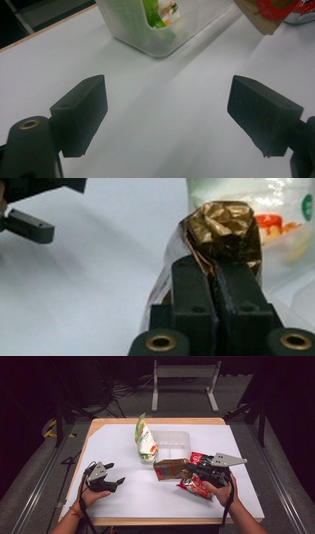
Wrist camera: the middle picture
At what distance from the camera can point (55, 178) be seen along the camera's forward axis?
37.5 centimetres

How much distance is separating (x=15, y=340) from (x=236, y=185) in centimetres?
24.2

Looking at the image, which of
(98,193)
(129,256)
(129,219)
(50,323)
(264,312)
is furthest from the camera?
(98,193)

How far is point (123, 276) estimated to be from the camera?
378 mm

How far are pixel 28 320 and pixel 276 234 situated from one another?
240mm

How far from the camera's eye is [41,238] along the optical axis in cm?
32.3

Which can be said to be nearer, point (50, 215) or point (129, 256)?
point (129, 256)

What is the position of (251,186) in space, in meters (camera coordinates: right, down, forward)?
(0.085, -0.072, 0.318)

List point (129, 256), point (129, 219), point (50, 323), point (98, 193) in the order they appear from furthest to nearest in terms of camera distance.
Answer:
point (98, 193)
point (129, 219)
point (129, 256)
point (50, 323)

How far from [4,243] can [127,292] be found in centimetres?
19.1

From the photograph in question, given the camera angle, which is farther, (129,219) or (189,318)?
(129,219)

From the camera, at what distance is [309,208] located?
32.5 cm

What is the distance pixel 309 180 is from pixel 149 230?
19.2 cm

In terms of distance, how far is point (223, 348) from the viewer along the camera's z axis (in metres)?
0.081

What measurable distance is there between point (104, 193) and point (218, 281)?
0.450 meters

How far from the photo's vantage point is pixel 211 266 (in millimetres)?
108

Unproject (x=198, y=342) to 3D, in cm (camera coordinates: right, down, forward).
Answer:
(0.9, 1.6, 7.8)

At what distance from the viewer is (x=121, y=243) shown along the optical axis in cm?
42.3

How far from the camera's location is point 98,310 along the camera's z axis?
1.125 ft

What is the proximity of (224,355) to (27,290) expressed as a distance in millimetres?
333

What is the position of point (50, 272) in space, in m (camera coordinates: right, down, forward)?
(-0.115, 0.006, 0.395)

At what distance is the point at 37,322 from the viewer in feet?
1.121

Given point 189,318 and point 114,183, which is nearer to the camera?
point 189,318
